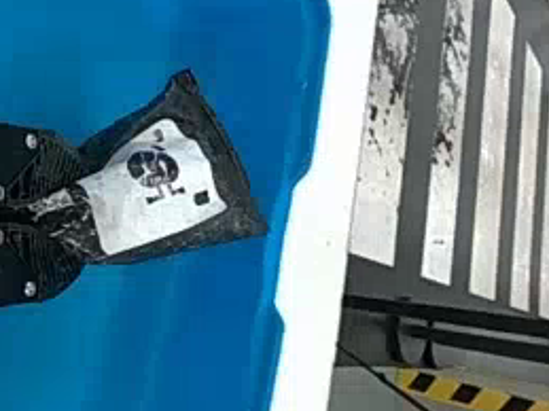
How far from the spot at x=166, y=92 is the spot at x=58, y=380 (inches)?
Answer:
6 in
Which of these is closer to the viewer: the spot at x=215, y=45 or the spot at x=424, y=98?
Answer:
The spot at x=215, y=45
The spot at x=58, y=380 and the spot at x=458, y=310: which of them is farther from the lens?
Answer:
The spot at x=458, y=310
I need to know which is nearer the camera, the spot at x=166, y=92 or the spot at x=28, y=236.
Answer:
The spot at x=28, y=236
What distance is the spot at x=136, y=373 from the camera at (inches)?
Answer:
11 in
